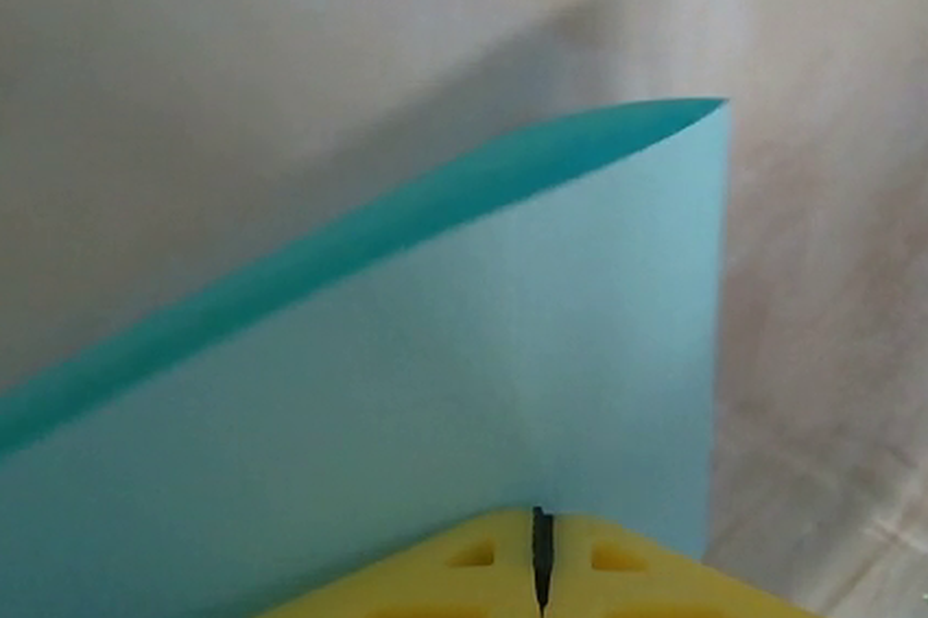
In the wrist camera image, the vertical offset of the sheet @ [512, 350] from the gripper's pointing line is 3 centimetres up.
